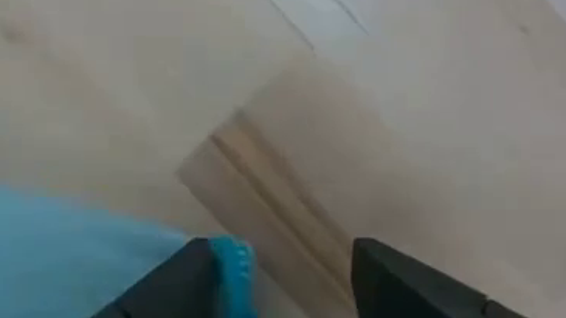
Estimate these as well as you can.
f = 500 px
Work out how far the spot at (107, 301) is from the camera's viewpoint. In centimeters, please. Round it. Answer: 12 centimeters
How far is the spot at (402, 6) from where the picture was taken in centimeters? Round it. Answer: 12 centimeters
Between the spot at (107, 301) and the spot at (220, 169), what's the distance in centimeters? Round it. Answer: 4 centimeters
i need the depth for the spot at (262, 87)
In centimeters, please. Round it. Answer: 12 centimeters
